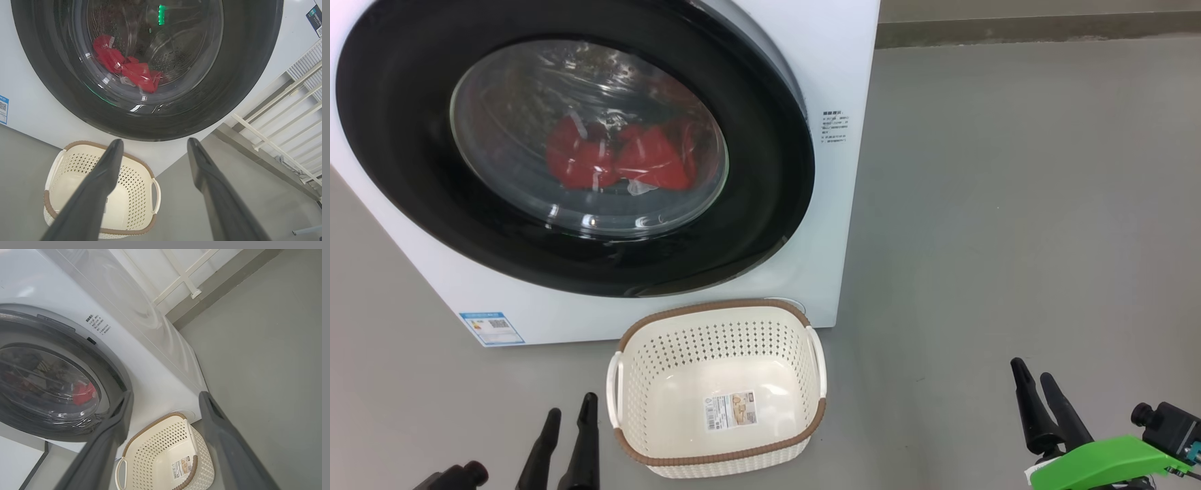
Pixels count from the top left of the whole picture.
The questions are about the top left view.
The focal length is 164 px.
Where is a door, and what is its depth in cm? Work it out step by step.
Pixel: (50, 84)
Edges: (34, 70), (263, 70)
Size in the image = 263 - 34 = 229 px
Real size ≈ 47.9 cm
Distance from the camera = focal length * real size / size in the image = 164 * 47.9 / 229 = 34.3 cm
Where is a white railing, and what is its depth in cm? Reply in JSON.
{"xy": [309, 117], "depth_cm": 126.8}
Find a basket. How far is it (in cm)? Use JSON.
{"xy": [55, 167], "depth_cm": 38.2}
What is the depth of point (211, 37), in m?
0.336
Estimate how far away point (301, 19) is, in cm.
30.7
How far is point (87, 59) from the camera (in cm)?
38.7
